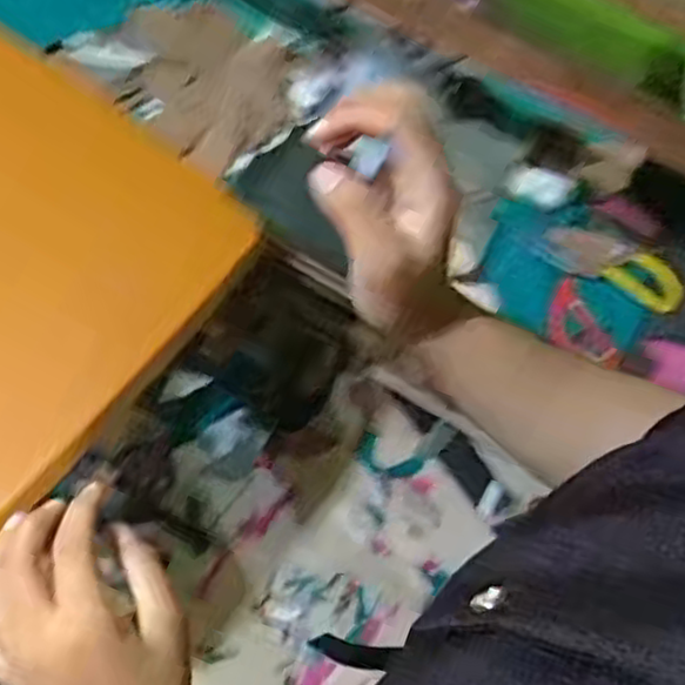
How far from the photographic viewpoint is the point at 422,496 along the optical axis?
1.42 metres

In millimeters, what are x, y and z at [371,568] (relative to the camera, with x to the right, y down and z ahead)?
(49, 382, 1383)

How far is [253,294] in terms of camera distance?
4.894 feet

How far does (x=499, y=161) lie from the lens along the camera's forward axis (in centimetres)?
105.1

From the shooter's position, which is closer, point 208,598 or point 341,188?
point 341,188

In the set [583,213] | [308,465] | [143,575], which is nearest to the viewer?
[143,575]

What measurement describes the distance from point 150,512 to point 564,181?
34.20 inches

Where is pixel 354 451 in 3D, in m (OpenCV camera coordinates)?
(0.020, 0.196, 1.472)

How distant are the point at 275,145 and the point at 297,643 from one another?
2.571ft

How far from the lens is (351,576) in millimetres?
1380

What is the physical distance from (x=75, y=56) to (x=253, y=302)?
56.9cm

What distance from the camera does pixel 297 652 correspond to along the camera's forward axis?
4.258ft

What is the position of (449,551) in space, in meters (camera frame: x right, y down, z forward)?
(0.179, 0.351, 1.381)

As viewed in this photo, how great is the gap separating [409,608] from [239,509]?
1.125 feet

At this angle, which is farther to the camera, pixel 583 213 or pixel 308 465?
pixel 308 465

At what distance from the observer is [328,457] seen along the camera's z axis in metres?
1.48

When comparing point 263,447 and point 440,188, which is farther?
point 263,447

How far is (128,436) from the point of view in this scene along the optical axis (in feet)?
4.71

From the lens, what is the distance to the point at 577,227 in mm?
924

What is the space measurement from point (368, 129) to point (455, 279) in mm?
561

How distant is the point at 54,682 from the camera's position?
34.5 centimetres

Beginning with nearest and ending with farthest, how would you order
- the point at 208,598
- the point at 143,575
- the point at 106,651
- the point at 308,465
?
the point at 106,651 → the point at 143,575 → the point at 208,598 → the point at 308,465

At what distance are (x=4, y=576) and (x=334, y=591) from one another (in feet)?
3.51
